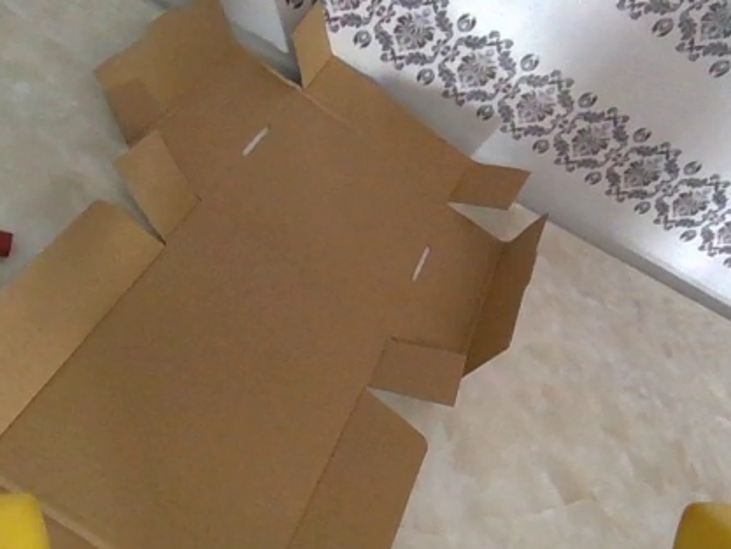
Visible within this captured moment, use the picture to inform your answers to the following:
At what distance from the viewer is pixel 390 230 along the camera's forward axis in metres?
0.502

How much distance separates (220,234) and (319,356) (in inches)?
3.79

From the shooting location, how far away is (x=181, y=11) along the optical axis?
0.457 m

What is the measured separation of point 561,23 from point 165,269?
1.118ft

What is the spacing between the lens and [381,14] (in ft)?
1.726

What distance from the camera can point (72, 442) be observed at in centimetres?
31.4

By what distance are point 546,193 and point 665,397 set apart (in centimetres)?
20.4

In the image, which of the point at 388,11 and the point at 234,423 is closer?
the point at 234,423

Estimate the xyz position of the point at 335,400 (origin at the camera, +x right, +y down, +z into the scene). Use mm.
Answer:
(-17, 73, 400)

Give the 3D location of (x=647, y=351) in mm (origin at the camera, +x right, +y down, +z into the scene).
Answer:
(242, 66, 592)

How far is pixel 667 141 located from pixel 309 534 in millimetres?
439

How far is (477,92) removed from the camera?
0.565 metres

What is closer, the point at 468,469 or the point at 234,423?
the point at 234,423

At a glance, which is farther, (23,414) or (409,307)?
(409,307)

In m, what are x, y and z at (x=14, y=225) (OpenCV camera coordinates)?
(-0.184, -0.026, 0.358)

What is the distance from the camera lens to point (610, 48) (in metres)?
0.524

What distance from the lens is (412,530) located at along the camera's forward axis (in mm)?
384

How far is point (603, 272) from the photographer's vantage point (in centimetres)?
62.1

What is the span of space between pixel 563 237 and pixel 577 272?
37 mm

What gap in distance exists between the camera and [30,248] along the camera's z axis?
35.5 centimetres

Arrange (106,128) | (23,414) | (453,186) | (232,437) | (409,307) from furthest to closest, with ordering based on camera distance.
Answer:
(453,186), (409,307), (106,128), (232,437), (23,414)

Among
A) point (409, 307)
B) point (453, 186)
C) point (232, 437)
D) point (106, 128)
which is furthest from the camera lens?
point (453, 186)

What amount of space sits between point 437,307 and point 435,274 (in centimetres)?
2.9
